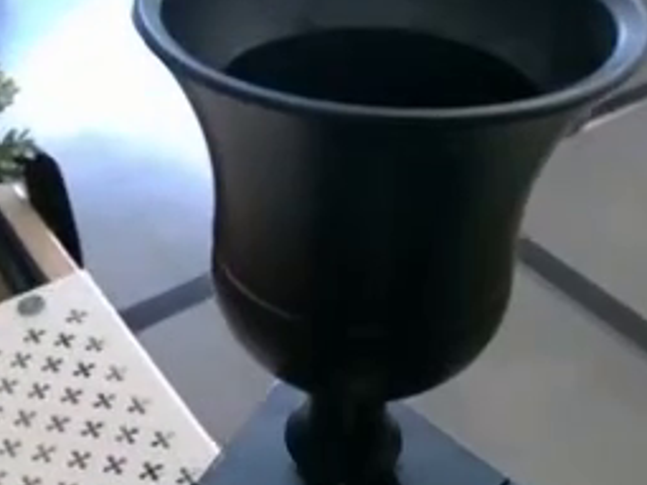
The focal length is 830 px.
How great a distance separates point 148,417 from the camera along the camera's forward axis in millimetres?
244

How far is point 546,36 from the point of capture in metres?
0.09

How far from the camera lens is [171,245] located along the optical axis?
1.73 metres

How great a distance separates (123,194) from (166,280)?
30.8 cm

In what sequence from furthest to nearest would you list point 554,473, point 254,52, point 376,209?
point 554,473, point 254,52, point 376,209

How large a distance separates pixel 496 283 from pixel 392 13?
35mm

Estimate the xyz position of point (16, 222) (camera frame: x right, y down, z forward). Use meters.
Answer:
(-0.195, -0.013, 0.513)

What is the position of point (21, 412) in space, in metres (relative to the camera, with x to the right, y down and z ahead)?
(-0.093, 0.052, 0.246)

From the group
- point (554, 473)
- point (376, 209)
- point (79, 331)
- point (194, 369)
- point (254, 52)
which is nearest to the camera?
point (376, 209)

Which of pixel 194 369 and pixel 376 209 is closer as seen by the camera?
pixel 376 209

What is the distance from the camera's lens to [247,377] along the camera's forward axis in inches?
57.88

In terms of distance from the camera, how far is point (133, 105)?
2.13m

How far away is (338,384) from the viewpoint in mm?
84

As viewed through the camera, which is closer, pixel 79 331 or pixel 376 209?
pixel 376 209

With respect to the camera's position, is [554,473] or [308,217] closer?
[308,217]

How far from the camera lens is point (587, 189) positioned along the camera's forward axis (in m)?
1.95

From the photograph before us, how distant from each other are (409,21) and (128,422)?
0.18 meters

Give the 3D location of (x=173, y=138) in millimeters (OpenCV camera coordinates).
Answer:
(-369, -252, 2022)

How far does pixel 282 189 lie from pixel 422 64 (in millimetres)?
35

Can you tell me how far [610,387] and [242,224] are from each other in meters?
1.54

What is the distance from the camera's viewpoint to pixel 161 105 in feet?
6.99

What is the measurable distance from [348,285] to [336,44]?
0.117 feet

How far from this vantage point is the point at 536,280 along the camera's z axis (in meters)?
1.72
